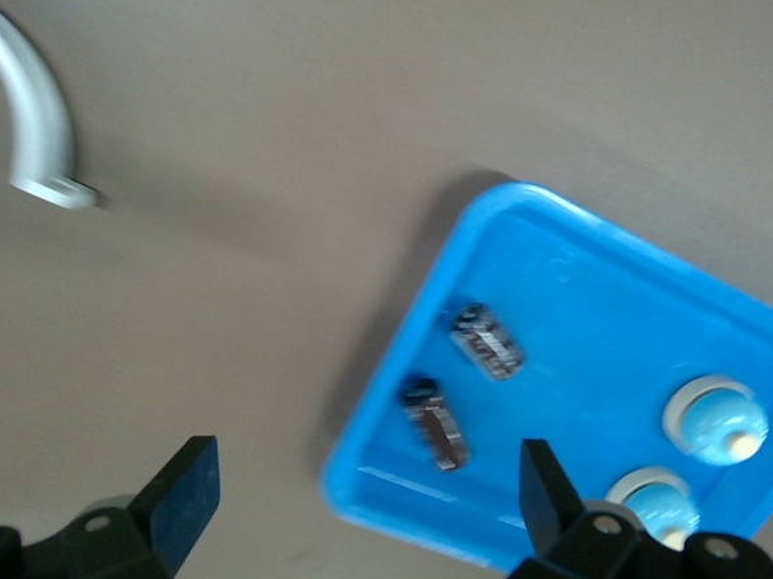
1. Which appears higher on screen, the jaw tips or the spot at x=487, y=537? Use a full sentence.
The jaw tips are higher in the photo.
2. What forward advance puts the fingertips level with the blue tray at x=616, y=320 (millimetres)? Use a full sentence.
The approach-axis offset between the TCP and the blue tray at x=616, y=320 is 196 millimetres.
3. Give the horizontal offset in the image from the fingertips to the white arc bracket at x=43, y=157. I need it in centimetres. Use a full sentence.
In the left-right direction, the white arc bracket at x=43, y=157 is displaced from the claw by 18.5 centimetres to the left.
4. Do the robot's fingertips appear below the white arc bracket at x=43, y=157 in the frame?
Yes.
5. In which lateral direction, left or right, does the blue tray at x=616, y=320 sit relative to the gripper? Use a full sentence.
Horizontally, the blue tray at x=616, y=320 is offset from the gripper to the right.
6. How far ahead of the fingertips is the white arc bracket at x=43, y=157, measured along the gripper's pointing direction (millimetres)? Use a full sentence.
The forward distance from the fingertips along the gripper's pointing direction to the white arc bracket at x=43, y=157 is 123 millimetres.
